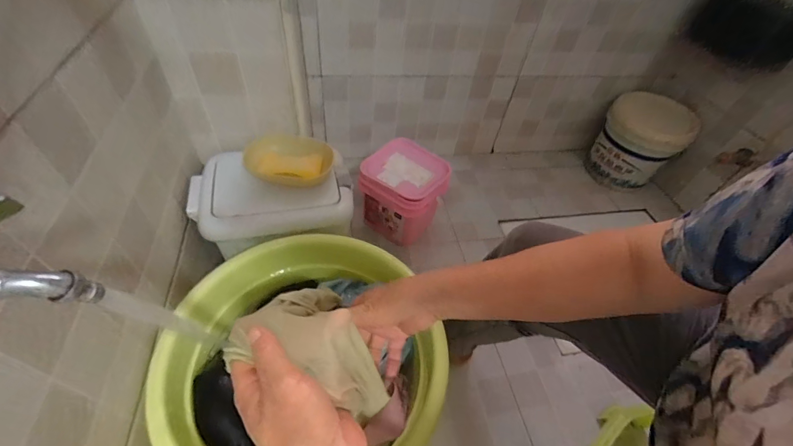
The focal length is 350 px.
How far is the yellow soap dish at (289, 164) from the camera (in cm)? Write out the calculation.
Edges: (243, 153), (332, 166)
Real span ~ 16.0 cm
Span in pixels = sqrt((332 - 243)**2 + (166 - 153)**2) = 90 px
Depth = focal length * real span / span in pixels = 350 * 16.0 / 90 = 62.2 cm
